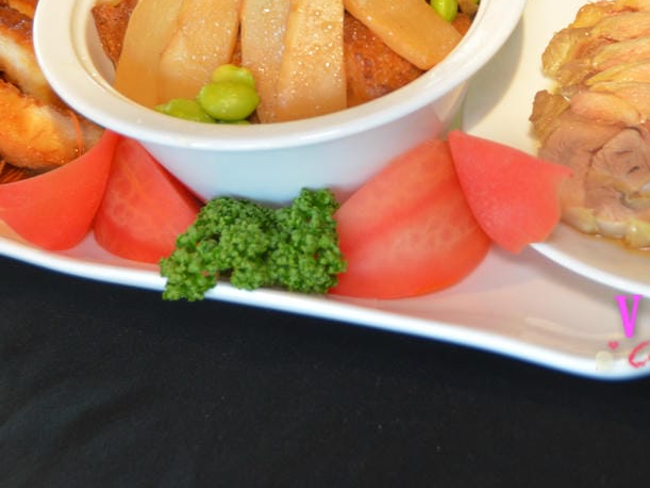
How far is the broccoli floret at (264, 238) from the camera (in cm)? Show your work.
Opposite edges: (160, 263), (342, 253)
Actual size ≈ 5.4 cm
Size in pixels = √((342 - 160)² + (263 - 253)²) = 182 px
Focal length ≈ 2450 px
Distance = focal length · actual size / size in pixels = 2450 · 5.4 / 182 = 72.7 cm
